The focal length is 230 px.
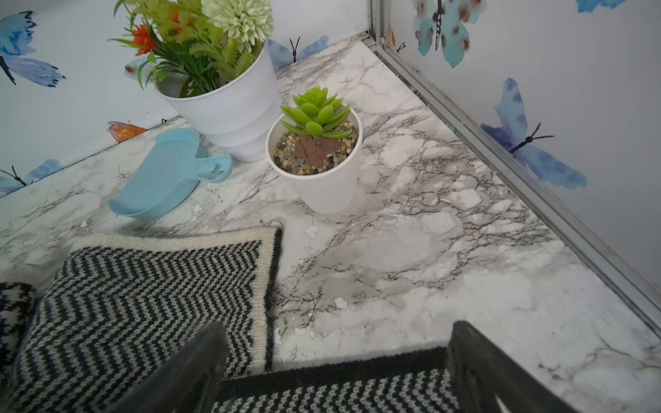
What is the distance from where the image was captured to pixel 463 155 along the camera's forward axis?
0.914 feet

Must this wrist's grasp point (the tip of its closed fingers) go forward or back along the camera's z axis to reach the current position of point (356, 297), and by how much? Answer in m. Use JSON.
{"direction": "forward", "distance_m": 0.130}

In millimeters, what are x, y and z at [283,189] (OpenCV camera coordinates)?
(-64, -19, 302)

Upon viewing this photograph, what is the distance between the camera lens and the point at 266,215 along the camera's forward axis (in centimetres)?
28.7

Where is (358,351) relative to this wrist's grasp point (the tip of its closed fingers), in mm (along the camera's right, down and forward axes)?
(23, 71, 110)

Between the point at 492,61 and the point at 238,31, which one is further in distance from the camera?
the point at 492,61

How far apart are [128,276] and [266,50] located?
0.876ft

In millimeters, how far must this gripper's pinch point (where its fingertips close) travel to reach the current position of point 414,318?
143

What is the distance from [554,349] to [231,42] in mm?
372

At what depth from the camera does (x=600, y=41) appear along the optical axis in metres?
0.199

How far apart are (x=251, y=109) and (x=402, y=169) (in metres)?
0.188

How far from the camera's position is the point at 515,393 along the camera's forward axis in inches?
2.51

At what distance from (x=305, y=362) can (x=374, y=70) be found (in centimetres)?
39.1

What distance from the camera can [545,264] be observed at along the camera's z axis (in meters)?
0.211

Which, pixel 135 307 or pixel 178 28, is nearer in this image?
pixel 178 28

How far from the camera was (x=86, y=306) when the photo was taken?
0.219 meters

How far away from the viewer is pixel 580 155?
9.64 inches

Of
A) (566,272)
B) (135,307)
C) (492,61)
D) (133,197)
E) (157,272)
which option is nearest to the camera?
(566,272)

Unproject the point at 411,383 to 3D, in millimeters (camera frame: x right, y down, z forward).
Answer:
(64, 134, 186)

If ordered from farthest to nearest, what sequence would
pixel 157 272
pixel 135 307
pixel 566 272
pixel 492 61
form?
pixel 492 61 → pixel 157 272 → pixel 135 307 → pixel 566 272

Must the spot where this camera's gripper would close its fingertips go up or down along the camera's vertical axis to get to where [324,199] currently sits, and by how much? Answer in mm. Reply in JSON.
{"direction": "up", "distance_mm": 57}

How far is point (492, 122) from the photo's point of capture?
0.327m

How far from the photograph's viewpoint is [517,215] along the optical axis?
23.5 centimetres

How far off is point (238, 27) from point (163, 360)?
0.298 m

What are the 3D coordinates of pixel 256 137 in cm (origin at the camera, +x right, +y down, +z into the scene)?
(-9.5, -8.0, 29.1)

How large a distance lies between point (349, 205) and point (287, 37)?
1.154 feet

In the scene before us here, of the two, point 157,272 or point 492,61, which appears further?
point 492,61
